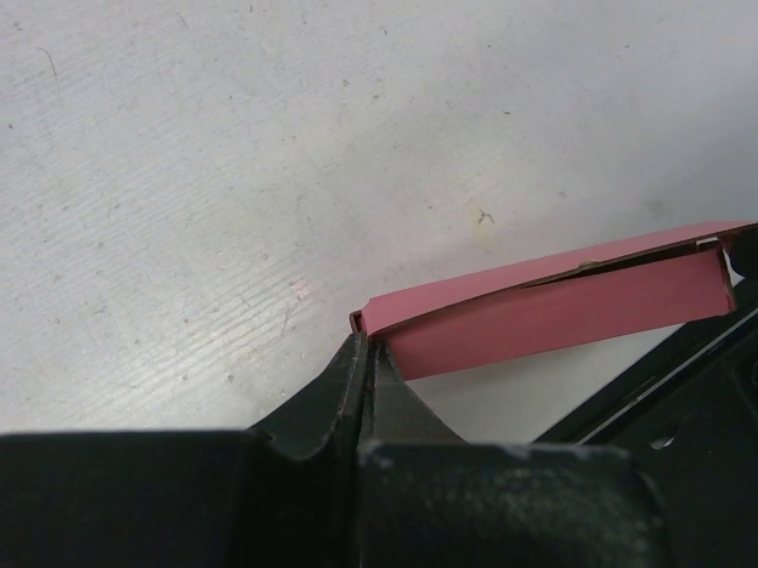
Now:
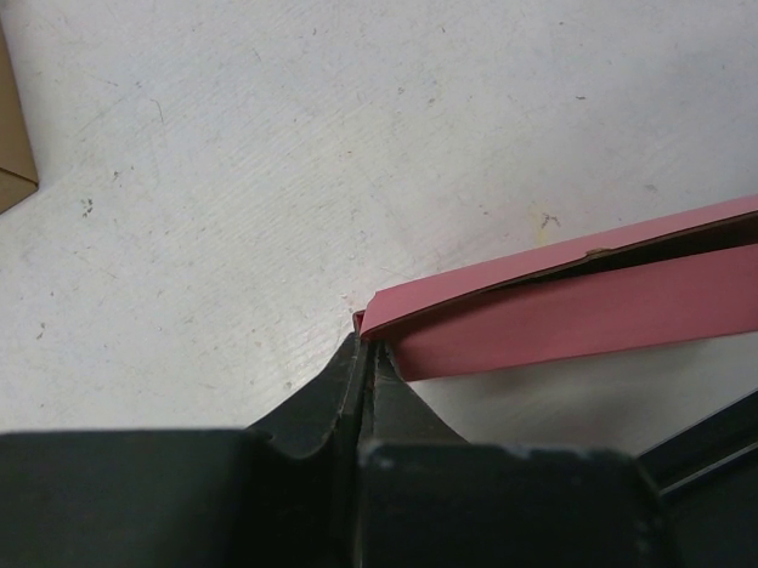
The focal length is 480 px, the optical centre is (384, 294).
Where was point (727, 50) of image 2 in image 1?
[610, 91]
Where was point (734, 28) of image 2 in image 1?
[614, 75]
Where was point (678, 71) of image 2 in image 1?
[578, 101]
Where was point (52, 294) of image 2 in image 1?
out of view
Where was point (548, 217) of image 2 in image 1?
[484, 214]
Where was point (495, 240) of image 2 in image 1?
[438, 233]
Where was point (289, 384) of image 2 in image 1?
[231, 377]
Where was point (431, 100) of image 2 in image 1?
[376, 96]
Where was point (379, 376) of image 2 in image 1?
on the gripper
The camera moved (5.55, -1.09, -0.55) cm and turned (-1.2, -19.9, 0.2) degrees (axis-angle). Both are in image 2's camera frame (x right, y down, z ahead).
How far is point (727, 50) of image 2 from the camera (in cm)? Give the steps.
Match in image 1: (610, 91)
Lens distortion: small
Corrected for the turn = (610, 91) rotated by (1.2, 19.9, -0.2) degrees = (869, 18)
Disparity in x = 869 - 727 = 142 px
Pixels from centre = 869 - 384 = 485 px
Depth = (focal length * move right - pixels from centre * move ahead) / disparity = (480 * 5.55 - 485 * (-0.55)) / 142 = (2664 - (-266.75)) / 142 = 2930.75 / 142 = 20.6 cm
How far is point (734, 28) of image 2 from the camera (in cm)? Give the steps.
Match in image 1: (614, 75)
Lens distortion: small
Corrected for the turn = (614, 75) rotated by (1.2, 19.9, -0.2) degrees = (876, -4)
Disparity in x = 876 - 734 = 142 px
Pixels from centre = 876 - 384 = 492 px
Depth = (focal length * move right - pixels from centre * move ahead) / disparity = (480 * 5.55 - 492 * (-0.55)) / 142 = (2664 - (-270.6)) / 142 = 2934.6 / 142 = 20.7 cm
